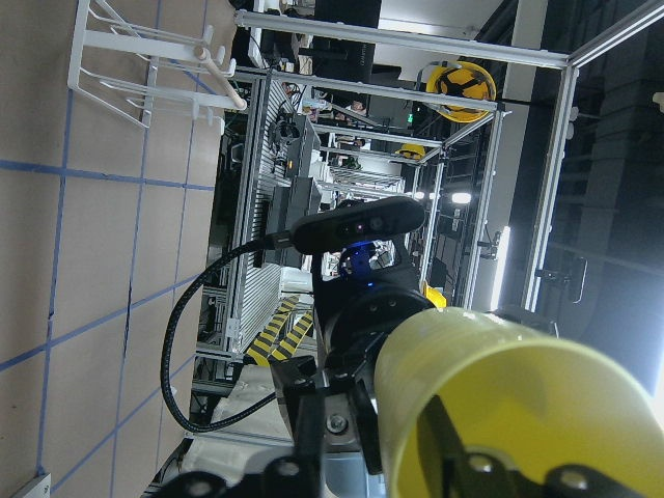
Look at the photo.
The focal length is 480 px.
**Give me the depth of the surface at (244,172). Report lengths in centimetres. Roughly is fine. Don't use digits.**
one hundred eighty-seven centimetres

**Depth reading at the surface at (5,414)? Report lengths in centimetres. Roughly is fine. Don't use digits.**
fifty-nine centimetres

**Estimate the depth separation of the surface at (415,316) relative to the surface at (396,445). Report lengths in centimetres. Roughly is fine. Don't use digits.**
seven centimetres

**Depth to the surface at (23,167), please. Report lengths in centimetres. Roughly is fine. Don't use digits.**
fifty-six centimetres

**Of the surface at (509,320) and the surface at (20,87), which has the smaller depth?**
the surface at (509,320)

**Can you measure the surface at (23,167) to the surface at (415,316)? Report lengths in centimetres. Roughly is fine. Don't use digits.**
fifty-five centimetres

